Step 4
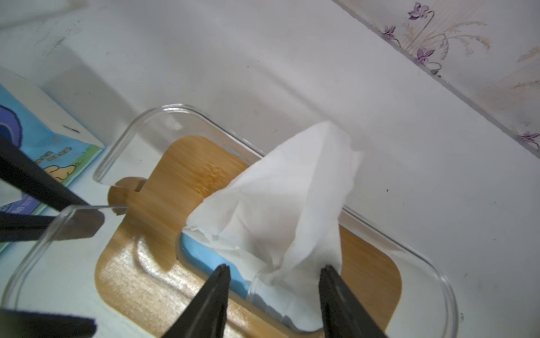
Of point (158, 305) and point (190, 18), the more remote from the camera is point (190, 18).
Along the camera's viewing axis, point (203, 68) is two hundred seventeen millimetres out.
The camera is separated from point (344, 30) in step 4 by two hundred forty-seven millimetres.
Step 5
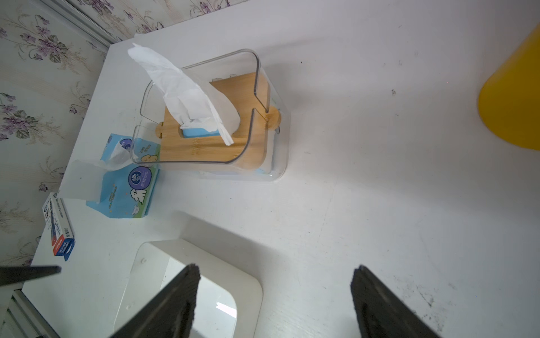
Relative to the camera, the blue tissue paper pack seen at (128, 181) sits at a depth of three hundred thirty millimetres.
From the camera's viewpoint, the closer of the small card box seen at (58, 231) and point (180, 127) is point (180, 127).
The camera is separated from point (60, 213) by four hundred eighty-six millimetres.
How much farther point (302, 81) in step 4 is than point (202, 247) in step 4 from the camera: one hundred ten millimetres.
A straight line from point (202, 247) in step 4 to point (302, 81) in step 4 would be one hundred ninety-seven millimetres long.
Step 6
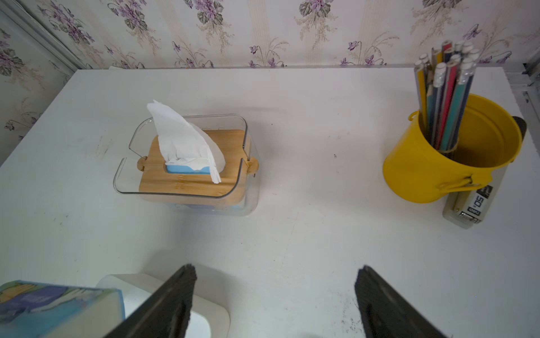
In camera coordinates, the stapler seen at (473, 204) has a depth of two hundred forty-nine millimetres.
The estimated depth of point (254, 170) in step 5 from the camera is two hundred twenty-six millimetres.
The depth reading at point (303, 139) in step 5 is two hundred seventy-two millimetres.
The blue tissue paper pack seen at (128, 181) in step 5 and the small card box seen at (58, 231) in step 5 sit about three hundred seventeen millimetres from each other.
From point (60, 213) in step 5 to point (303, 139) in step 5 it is six hundred forty-three millimetres.
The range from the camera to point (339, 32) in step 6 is four hundred sixteen millimetres.
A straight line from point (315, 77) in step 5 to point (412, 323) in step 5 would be two hundred eighty-six millimetres long.
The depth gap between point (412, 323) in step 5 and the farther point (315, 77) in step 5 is two hundred twenty-six millimetres.
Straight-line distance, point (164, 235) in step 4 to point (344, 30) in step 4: two hundred ninety-three millimetres.
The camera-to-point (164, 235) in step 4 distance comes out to one hundred fifteen millimetres.
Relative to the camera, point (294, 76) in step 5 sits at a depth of three hundred two millimetres.
